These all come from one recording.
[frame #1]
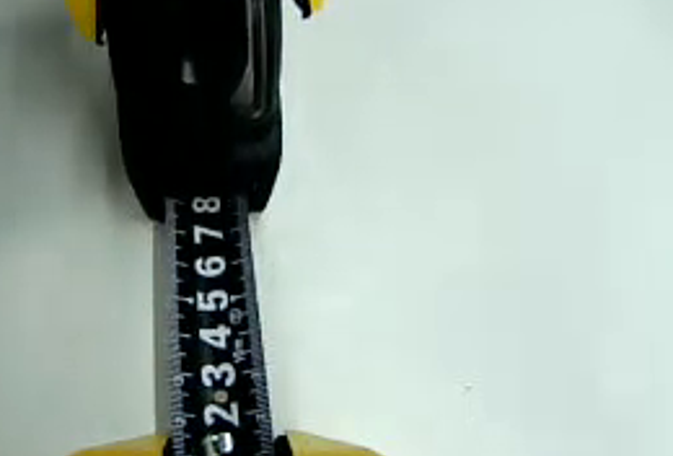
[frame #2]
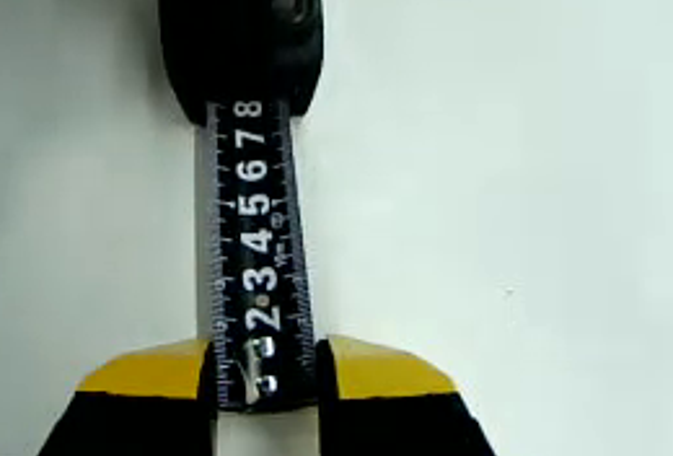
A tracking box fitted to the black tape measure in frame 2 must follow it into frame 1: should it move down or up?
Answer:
down
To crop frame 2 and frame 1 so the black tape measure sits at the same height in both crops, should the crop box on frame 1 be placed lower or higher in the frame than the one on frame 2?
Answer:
lower
